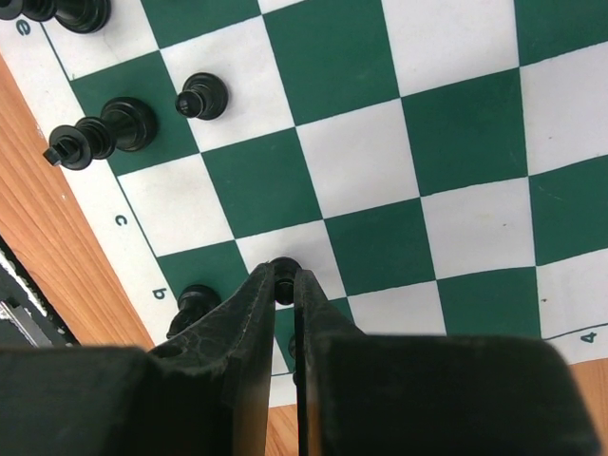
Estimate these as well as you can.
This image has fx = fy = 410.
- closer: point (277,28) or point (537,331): point (277,28)
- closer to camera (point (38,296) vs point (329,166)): point (329,166)
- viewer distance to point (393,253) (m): 0.162
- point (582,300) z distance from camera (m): 0.164
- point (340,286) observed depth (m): 0.171
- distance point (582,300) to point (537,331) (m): 0.021
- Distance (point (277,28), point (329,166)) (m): 0.049
